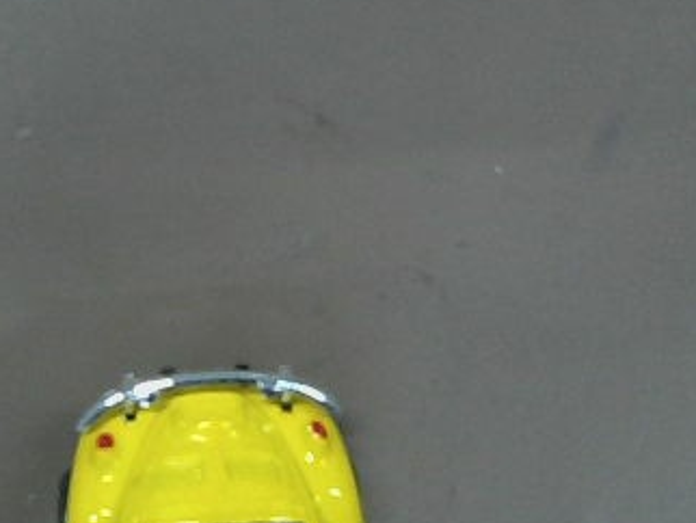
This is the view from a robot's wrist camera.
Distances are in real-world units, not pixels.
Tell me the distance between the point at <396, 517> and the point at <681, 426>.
That's roughly 54 mm.
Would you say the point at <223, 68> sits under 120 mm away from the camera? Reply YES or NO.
NO
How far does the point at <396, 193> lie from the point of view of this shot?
Roughly 171 mm.
